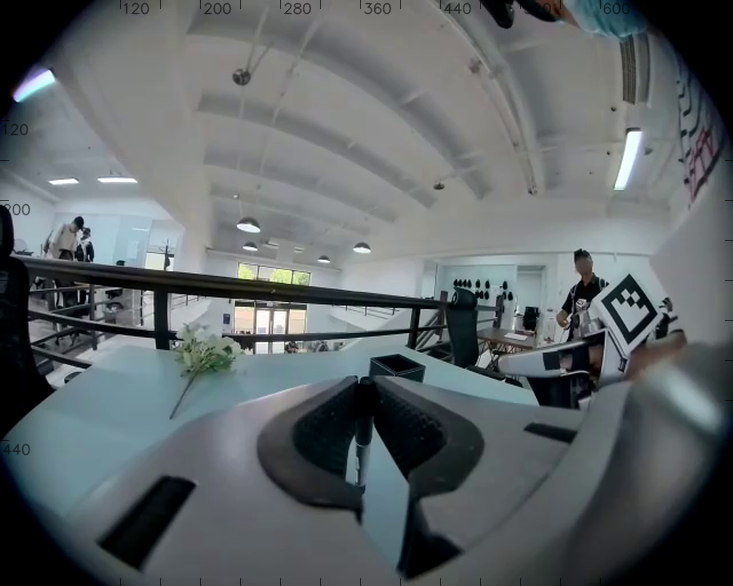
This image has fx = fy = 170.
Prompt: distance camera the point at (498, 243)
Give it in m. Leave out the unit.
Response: 3.39

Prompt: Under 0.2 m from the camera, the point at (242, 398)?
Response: no

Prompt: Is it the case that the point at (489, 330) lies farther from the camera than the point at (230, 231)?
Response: no

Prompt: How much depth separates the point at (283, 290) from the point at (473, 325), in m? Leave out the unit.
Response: 0.70

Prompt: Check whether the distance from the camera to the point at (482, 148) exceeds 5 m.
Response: no

